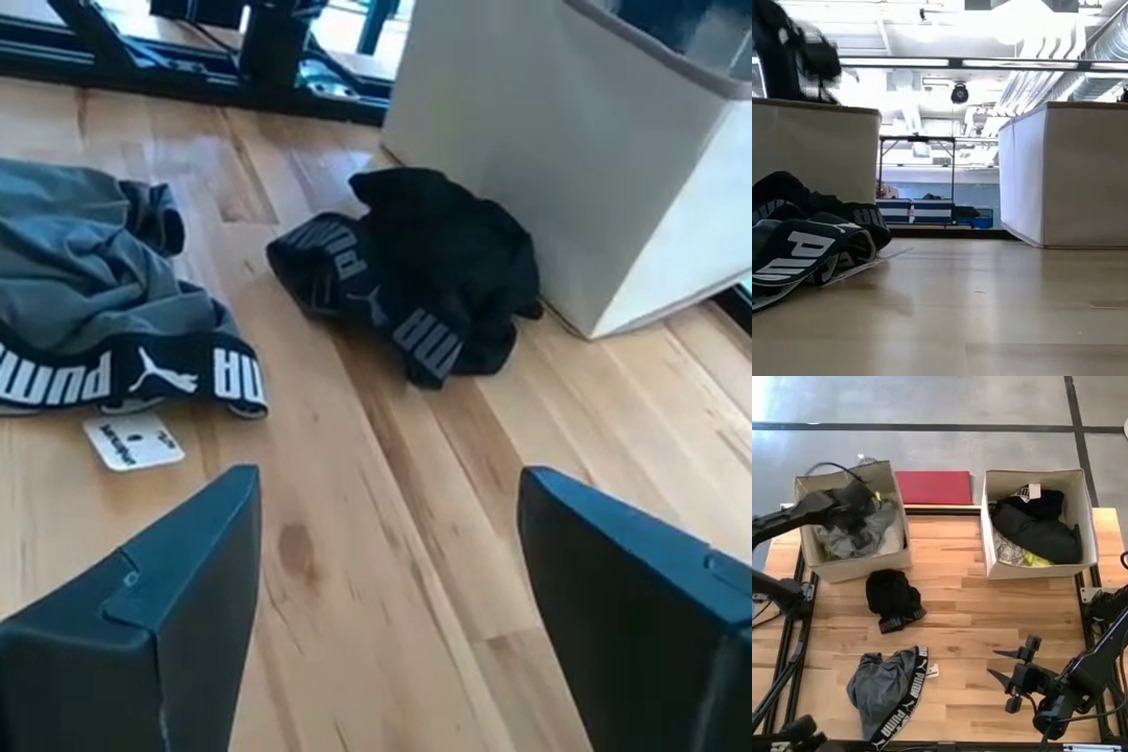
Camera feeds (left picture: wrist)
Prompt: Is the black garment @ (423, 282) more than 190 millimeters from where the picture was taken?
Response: yep

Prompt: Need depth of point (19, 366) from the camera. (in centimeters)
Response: Somewhere near 31.1 centimeters.

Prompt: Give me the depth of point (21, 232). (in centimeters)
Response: Its depth is about 33.2 centimeters.

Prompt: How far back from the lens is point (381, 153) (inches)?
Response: It's 25.3 inches away.

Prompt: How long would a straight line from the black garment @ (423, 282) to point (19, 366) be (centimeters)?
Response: Just about 24.5 centimeters.

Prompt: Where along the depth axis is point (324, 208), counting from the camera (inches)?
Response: It's 21.3 inches away.

